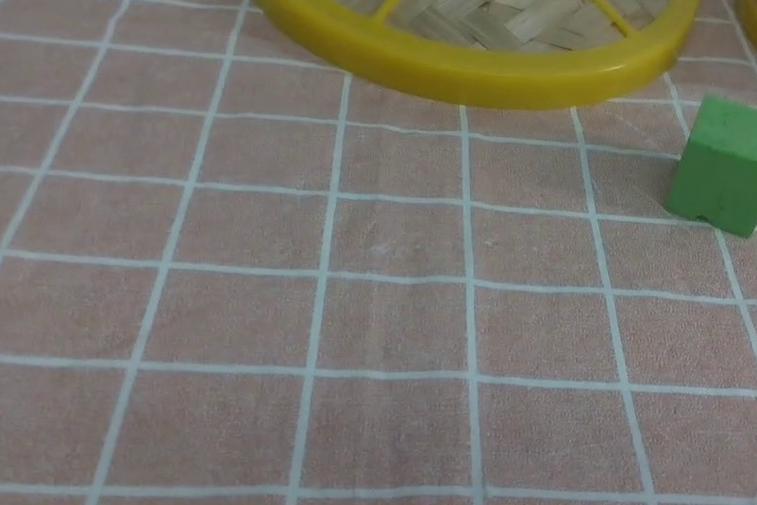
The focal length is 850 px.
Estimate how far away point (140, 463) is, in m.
0.223
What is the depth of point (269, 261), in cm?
27.9
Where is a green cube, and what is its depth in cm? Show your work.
Pixel: (735, 154)
Opposite edges: (711, 224), (750, 107)
Span in the image = sqrt((750 - 711)^2 + (224 - 107)^2) = 123 px
Physical span: about 4.7 cm
Distance = focal length * physical span / span in the image = 850 * 4.7 / 123 = 32.5 cm
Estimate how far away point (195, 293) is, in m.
0.265
